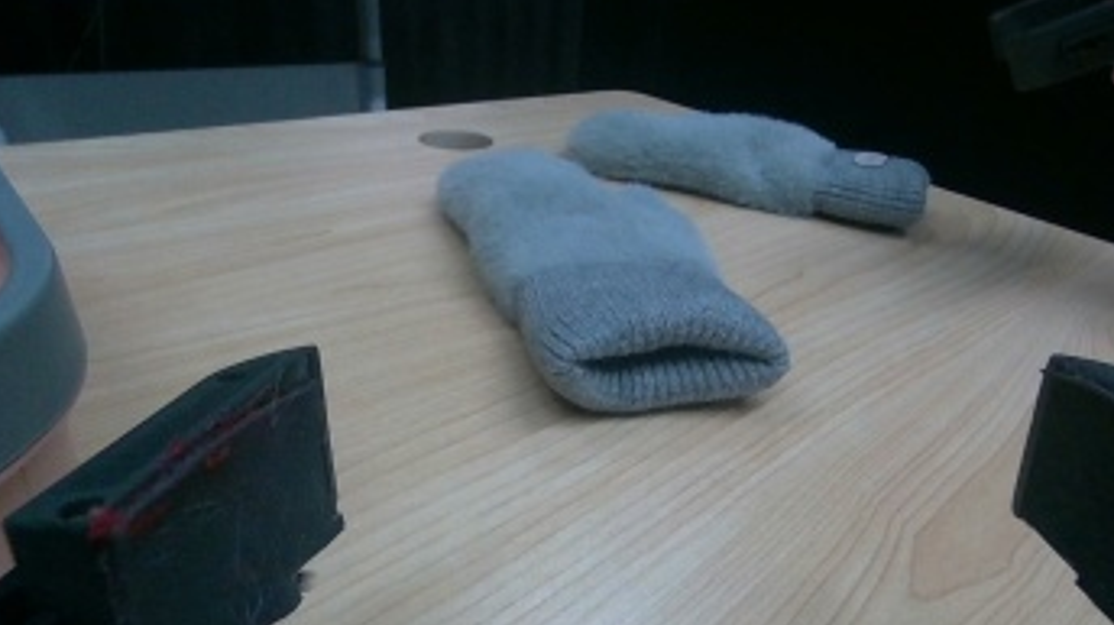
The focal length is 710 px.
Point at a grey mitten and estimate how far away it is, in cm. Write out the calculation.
Location: (749, 160)
Edge pixels: (579, 124), (925, 197)
Apparent size = √((925 − 579)² + (197 − 124)²) = 354 px
Real size ≈ 21.0 cm
Distance = focal length × real size / apparent size = 710 × 21.0 / 354 = 42.1 cm
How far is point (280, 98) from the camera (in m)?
1.15
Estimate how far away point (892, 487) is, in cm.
21.3
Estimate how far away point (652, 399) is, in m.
0.23
